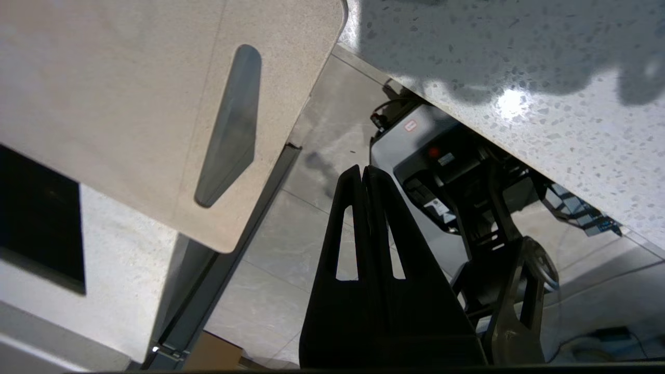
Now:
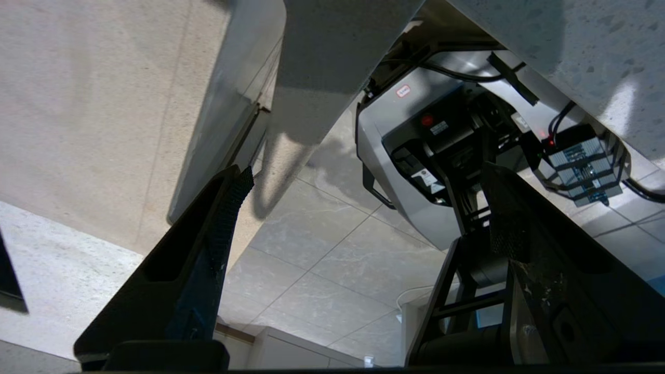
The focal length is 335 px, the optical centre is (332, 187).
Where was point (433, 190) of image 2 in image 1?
[446, 219]
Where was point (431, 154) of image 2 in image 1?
[441, 184]
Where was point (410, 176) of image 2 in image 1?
[423, 206]
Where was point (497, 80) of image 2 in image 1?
hidden
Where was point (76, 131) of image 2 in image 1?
[143, 133]
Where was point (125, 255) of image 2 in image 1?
[164, 232]
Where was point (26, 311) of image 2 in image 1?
[84, 293]
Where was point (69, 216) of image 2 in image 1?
[130, 198]
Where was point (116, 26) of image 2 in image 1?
[172, 69]
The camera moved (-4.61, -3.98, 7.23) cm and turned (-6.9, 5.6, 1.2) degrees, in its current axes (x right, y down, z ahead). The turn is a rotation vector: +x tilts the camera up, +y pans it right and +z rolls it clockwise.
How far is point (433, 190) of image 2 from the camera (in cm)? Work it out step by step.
Match in image 1: (446, 219)
Lens distortion: small
Without the rotation = (446, 219) rotated by (6.9, -5.6, -1.2) degrees = (410, 176)
Parallax in x = 410 - 433 = -23 px
Pixels from centre = 410 - 332 = 78 px
Depth = (focal length * move right - pixels from centre * move ahead) / parallax = (335 * (-4.61) - 78 * 7.23) / (-23) = (-1544.35 - 563.94) / (-23) = -2108.29 / (-23) = 91.7 cm
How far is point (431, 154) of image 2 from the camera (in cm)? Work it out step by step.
Match in image 1: (441, 184)
Lens distortion: small
Without the rotation = (441, 184) rotated by (6.9, -5.6, -1.2) degrees = (406, 142)
Parallax in x = 406 - 431 = -25 px
Pixels from centre = 406 - 332 = 74 px
Depth = (focal length * move right - pixels from centre * move ahead) / parallax = (335 * (-4.61) - 74 * 7.23) / (-25) = (-1544.35 - 535.02) / (-25) = -2079.37 / (-25) = 83.2 cm
